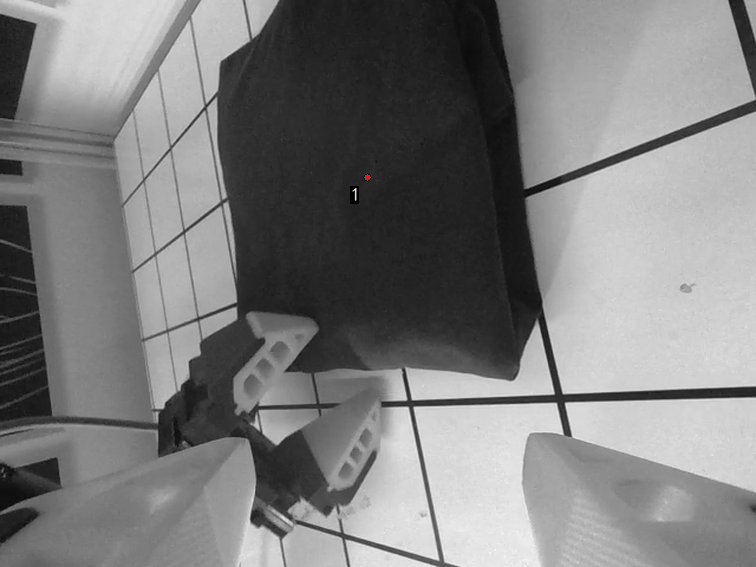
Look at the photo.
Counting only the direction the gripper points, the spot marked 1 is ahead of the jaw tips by 18 centimetres.
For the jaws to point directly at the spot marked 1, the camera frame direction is up.
